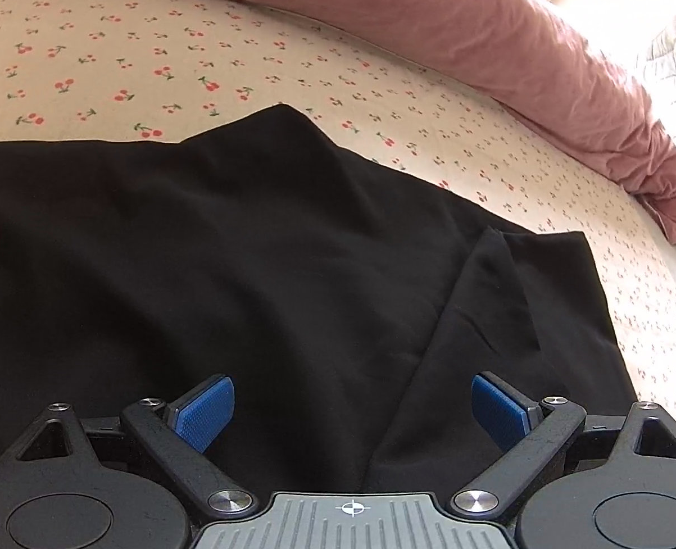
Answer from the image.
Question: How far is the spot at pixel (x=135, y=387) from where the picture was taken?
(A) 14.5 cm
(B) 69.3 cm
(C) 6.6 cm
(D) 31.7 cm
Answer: (A) 14.5 cm

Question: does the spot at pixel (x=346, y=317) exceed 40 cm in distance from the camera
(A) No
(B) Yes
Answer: (A) No

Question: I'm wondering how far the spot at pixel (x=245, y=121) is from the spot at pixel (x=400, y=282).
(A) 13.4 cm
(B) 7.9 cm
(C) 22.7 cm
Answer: (A) 13.4 cm

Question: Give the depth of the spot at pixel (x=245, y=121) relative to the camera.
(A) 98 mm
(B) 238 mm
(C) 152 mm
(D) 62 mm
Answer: (B) 238 mm

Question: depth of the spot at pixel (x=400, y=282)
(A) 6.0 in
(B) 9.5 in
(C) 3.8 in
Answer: (B) 9.5 in

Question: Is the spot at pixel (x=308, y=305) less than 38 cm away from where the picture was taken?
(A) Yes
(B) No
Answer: (A) Yes

